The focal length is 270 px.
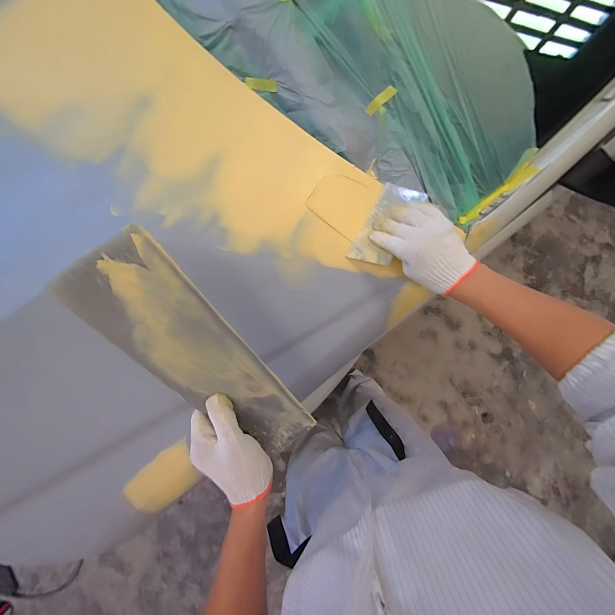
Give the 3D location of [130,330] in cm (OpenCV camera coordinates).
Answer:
(-17.8, 2.3, 27.0)

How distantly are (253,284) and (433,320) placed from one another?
120.5 cm

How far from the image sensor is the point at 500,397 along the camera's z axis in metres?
1.406

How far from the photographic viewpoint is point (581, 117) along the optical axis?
0.398 m

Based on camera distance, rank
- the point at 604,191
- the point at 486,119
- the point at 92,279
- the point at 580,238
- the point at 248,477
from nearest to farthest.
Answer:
the point at 92,279, the point at 248,477, the point at 486,119, the point at 604,191, the point at 580,238

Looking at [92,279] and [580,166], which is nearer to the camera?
[92,279]

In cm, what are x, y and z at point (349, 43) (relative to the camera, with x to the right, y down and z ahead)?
(6.6, -41.4, 42.2)

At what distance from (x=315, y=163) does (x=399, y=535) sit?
0.487 m

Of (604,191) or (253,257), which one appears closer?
(253,257)

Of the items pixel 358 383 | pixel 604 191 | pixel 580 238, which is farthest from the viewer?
pixel 580 238

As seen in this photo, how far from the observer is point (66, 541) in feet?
4.707

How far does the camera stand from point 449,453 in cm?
140.4

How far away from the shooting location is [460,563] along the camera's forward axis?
0.209 metres

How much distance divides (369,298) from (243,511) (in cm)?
35.0

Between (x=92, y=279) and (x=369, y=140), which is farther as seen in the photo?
(x=369, y=140)

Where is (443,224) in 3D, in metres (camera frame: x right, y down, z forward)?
(0.187, -0.114, 0.371)

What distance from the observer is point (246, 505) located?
311mm

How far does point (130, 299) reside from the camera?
259 mm

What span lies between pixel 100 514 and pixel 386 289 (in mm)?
1831

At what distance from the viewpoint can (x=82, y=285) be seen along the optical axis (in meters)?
0.238

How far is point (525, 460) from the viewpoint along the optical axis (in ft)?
4.601

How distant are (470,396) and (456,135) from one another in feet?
4.460

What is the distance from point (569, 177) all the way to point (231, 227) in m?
0.637
